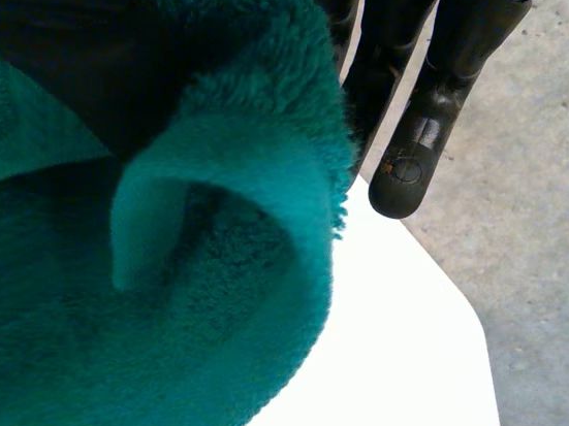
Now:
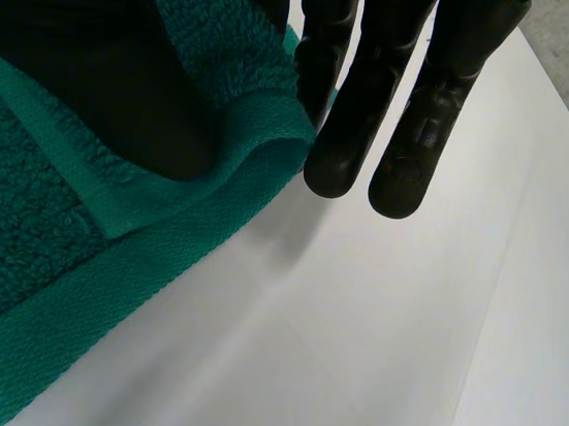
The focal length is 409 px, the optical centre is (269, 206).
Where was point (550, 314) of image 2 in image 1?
out of view
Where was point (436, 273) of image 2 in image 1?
out of view
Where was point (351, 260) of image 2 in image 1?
out of view
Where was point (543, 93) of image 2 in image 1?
[422, 269]
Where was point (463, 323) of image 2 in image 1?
out of view
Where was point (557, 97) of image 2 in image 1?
[434, 266]
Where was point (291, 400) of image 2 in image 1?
out of view
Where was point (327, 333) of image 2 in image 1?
out of view
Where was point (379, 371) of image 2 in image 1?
out of view
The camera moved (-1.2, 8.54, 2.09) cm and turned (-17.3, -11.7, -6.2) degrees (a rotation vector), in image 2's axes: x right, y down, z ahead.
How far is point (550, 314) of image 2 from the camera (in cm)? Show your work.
Match in image 1: out of view, so can't triangulate
Depth ~ 30.1 cm
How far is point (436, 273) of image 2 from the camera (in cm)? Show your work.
Match in image 1: out of view, so can't triangulate
Depth ~ 21.6 cm
